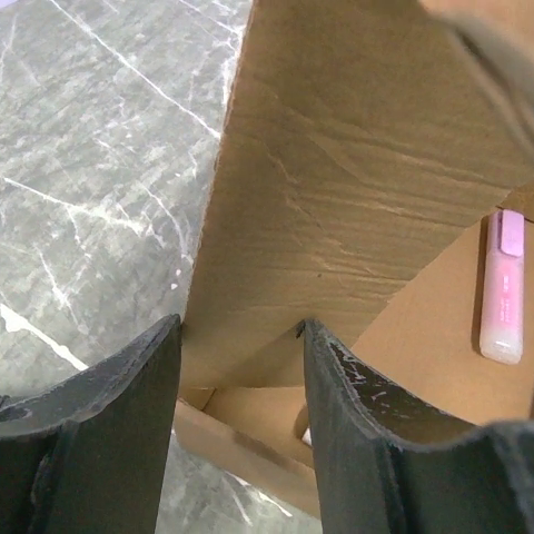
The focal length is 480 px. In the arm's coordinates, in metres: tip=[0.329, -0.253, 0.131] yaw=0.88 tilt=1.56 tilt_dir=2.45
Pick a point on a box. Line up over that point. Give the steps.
Box: pixel (369, 158)
Where the gripper would land: (242, 326)
Offset right in the picture ≈ 0.023 m
Offset up in the picture ≈ -0.002 m
Picture right, in the arm's axes = (cos(yaw), sin(yaw)) = (cos(0.88), sin(0.88)) = (0.637, 0.771)
Picture up, in the arm's axes = (-sin(yaw), cos(yaw)) = (-0.771, 0.637)
Move = offset right × picture right + offset up × picture up = 0.023 × (0.637, 0.771) + (-0.002) × (-0.771, 0.637) = (0.016, 0.016) m
Target = tip + move = (0.329, -0.253) + (0.016, 0.016) = (0.345, -0.237) m
Length of the move = √(0.016² + 0.016²) = 0.023 m
Already lined up (within 0.02 m)? 0.023 ≥ 0.02, so no
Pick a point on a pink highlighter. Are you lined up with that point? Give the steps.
Pink highlighter: pixel (501, 319)
Where the gripper would land: (242, 326)
Offset right in the picture ≈ 0.154 m
Offset up in the picture ≈ 0.076 m
Picture right, in the arm's axes = (cos(yaw), sin(yaw)) = (cos(0.88), sin(0.88)) = (0.637, 0.771)
Picture up, in the arm's axes = (-sin(yaw), cos(yaw)) = (-0.771, 0.637)
Move = offset right × picture right + offset up × picture up = 0.154 × (0.637, 0.771) + 0.076 × (-0.771, 0.637) = (0.040, 0.167) m
Target = tip + move = (0.329, -0.253) + (0.040, 0.167) = (0.369, -0.086) m
Length of the move = √(0.040² + 0.167²) = 0.172 m
Lined up (within 0.02 m)? 0.172 ≥ 0.02, so no
